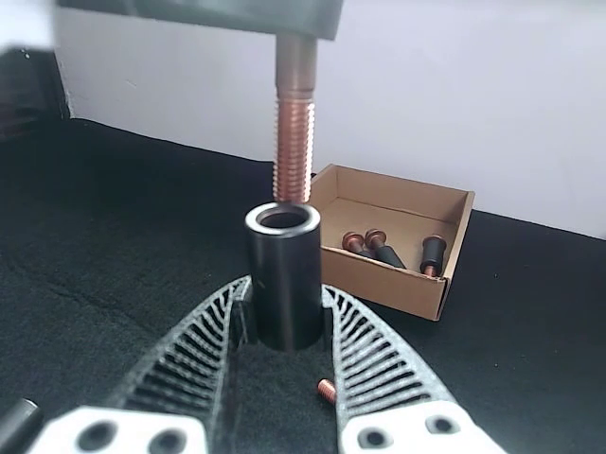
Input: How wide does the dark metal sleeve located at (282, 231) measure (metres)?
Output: 0.018 m
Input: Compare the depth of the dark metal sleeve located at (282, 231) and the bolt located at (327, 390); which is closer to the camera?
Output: the dark metal sleeve
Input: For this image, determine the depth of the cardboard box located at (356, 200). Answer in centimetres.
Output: 49.7 cm
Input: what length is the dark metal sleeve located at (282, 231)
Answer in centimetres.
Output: 4.1 cm
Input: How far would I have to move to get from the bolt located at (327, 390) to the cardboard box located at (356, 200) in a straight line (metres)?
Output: 0.266 m
